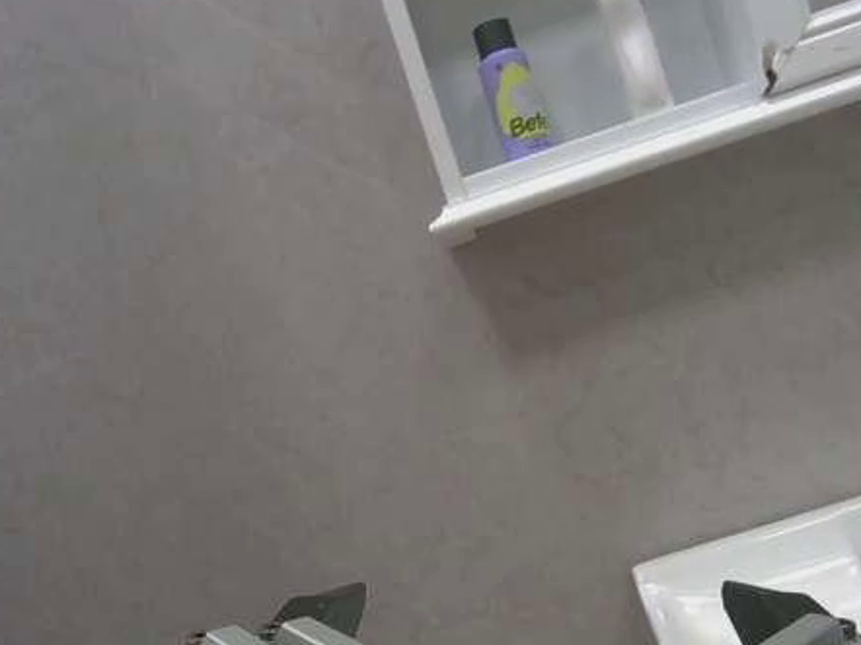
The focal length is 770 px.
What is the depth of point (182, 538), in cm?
57.3
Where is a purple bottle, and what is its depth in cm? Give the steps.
Position in the image: (517, 110)
Opposite edges: (486, 22), (534, 152)
Apparent span = √((534 − 486)² + (152 − 22)²) = 139 px
Actual span ≈ 8.5 cm
Depth = focal length × actual span ÷ apparent span = 770 × 8.5 ÷ 139 = 47.1 cm
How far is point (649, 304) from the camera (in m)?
0.551
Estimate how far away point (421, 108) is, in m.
0.463
